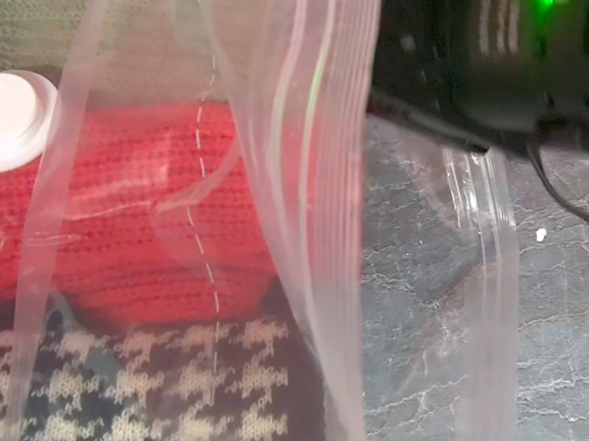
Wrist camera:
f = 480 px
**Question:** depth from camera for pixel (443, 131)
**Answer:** ~16.3 centimeters

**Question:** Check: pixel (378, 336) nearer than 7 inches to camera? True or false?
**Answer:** false

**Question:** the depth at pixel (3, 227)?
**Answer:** ~25.8 centimeters

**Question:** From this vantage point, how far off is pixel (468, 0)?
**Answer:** ~14.3 centimeters

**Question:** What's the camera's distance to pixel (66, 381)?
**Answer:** ~21.8 centimeters

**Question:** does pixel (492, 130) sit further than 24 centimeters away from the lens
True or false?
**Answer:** false

